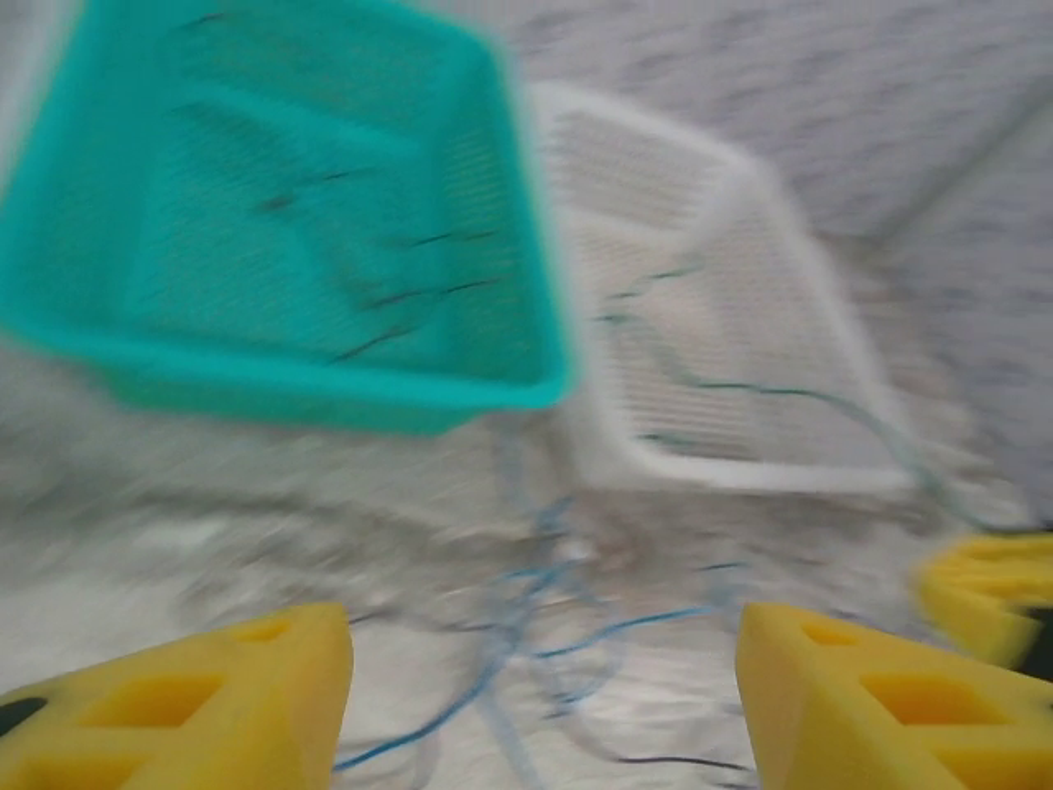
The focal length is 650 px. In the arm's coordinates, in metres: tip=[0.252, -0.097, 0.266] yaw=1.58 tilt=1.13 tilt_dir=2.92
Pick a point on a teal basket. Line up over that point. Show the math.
Teal basket: pixel (269, 218)
Spot straight below the gripper: (294, 785)
Error right in the picture ≈ -0.088 m
Error up in the picture ≈ 0.329 m
Picture right, in the arm's axes = (cos(yaw), sin(yaw)) = (cos(1.58), sin(1.58)) = (-0.009, 1.000)
Picture up, in the arm's axes = (-sin(yaw), cos(yaw)) = (-1.000, -0.009)
Move = error right × picture right + error up × picture up = -0.088 × (-0.009, 1.000) + 0.329 × (-1.000, -0.009) = (-0.328, -0.091) m
Goal = tip + move = (0.252, -0.097) + (-0.328, -0.091) = (-0.076, -0.188) m
Distance to move = √((-0.328)² + (-0.091)²) = 0.340 m
Lined up to begin with (within 0.02 m)? 0.340 ≥ 0.02, so no
